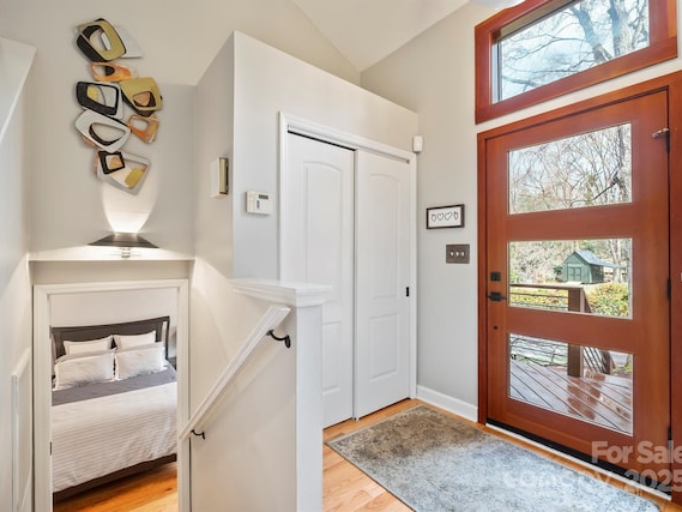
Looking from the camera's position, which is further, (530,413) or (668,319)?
(530,413)

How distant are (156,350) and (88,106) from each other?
3126 mm

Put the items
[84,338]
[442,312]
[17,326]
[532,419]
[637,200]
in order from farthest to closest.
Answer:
[84,338] → [442,312] → [532,419] → [637,200] → [17,326]

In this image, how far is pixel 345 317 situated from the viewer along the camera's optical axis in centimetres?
273

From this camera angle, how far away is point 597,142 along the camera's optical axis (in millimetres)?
2191

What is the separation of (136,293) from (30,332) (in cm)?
293

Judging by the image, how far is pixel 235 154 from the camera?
2.01 meters

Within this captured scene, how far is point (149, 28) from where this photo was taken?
7.92 ft

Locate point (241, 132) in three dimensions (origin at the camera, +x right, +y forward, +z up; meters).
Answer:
(-0.62, 2.05, 0.77)

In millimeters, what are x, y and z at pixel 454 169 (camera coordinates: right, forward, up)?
(973, 2892, 742)

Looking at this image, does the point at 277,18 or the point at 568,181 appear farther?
the point at 277,18

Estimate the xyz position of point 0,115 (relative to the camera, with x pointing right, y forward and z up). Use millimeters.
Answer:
(-1482, 1406, 610)

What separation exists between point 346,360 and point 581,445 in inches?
64.8

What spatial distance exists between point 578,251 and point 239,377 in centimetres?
226

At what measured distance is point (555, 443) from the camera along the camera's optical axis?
7.62 ft

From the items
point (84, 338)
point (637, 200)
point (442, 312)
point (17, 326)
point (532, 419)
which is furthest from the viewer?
point (84, 338)

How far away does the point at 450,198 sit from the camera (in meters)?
2.92

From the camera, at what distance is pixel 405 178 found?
123 inches

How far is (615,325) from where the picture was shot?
2.10 m

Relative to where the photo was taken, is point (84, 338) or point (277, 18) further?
point (84, 338)

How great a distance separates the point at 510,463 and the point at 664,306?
130 cm

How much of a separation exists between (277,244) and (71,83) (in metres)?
1.70

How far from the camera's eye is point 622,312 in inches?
82.2
